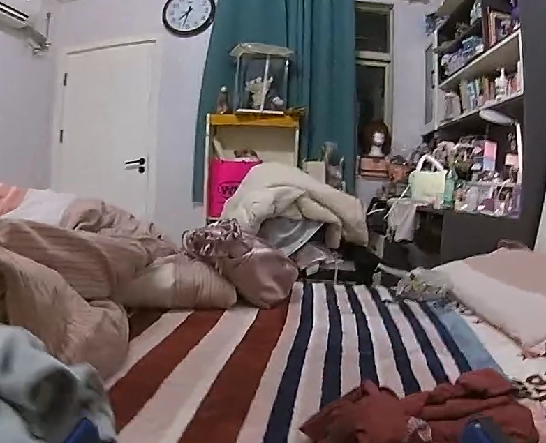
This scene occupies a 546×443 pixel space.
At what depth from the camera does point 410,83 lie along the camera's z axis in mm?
2976

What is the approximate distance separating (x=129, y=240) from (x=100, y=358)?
0.326 m

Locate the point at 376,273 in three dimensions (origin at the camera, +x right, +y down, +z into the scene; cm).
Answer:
(47.2, 23.1, 190.3)

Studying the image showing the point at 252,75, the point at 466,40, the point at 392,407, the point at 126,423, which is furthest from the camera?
the point at 252,75

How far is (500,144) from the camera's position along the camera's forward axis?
2.024 metres

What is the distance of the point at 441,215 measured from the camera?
5.126ft

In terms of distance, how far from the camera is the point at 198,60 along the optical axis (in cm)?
303.2

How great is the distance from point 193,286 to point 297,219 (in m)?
0.943

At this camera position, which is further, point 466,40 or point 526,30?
point 466,40

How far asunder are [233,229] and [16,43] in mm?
2655

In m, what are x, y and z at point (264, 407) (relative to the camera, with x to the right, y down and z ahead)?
(-0.012, 0.271, 0.585)

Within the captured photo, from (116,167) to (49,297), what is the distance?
2.797 m

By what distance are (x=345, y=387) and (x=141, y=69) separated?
3017mm

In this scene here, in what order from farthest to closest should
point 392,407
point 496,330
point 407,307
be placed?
point 407,307
point 496,330
point 392,407

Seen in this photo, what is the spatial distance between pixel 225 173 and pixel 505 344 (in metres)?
2.182

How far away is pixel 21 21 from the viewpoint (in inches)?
95.36

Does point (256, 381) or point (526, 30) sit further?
point (526, 30)

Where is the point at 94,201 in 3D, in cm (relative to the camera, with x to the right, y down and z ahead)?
(-48.6, -6.7, 110.6)

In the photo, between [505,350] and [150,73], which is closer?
[505,350]

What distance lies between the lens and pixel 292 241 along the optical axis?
1.896 metres

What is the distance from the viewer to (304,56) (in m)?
2.889

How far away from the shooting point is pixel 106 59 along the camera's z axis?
3.059 meters

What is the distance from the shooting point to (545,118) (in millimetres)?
1433
